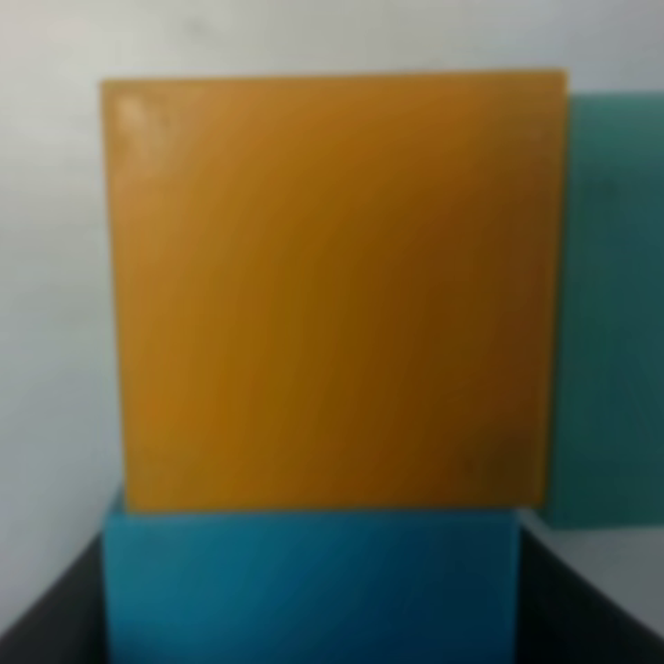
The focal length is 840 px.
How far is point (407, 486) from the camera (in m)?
0.09
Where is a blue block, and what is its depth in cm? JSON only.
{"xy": [306, 574], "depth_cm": 9.3}
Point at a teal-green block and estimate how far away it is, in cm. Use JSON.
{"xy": [632, 305], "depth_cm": 8.8}
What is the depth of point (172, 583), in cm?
9.3
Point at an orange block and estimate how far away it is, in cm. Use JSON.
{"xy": [335, 291], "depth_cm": 8.6}
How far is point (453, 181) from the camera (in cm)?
8.4
